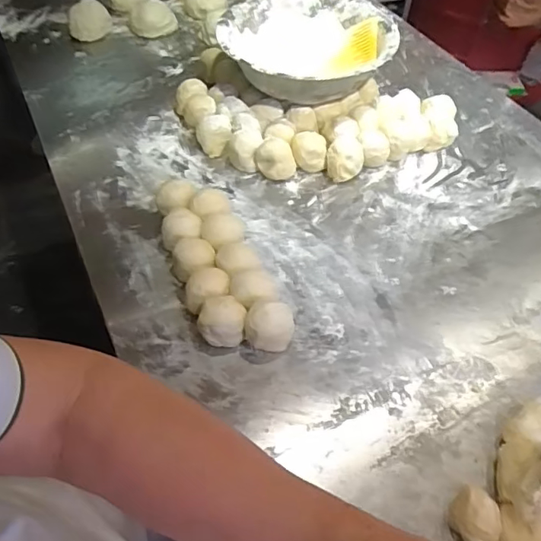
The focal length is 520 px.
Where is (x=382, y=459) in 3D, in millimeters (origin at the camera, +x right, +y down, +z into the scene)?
(114, 192, 530)

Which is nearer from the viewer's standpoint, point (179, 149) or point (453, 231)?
point (453, 231)

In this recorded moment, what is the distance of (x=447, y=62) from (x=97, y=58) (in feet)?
2.25

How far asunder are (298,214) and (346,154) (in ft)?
0.38

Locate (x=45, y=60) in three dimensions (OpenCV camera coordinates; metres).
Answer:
(-0.443, -0.413, 1.023)

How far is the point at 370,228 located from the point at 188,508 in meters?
0.50

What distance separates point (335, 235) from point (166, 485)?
46.8 cm

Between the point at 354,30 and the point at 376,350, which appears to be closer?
the point at 376,350

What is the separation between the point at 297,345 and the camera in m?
0.60

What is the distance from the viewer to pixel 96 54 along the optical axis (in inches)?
40.32

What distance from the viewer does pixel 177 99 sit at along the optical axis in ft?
2.86

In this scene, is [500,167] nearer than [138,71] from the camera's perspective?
Yes

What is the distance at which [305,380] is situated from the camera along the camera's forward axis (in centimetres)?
57.7

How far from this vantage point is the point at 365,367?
587 millimetres

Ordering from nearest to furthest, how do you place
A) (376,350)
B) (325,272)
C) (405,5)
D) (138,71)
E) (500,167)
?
(376,350), (325,272), (500,167), (138,71), (405,5)

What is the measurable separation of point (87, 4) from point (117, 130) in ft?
1.16

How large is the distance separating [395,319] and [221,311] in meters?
0.22

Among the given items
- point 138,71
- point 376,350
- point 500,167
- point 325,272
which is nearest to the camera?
point 376,350

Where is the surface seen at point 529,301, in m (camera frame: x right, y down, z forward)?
(0.327, 0.039, 0.657)

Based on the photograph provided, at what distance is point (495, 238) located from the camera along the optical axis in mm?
729

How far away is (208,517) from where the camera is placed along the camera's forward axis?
11.82 inches

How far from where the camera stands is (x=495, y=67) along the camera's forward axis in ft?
7.51

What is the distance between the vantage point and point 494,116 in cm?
91.1
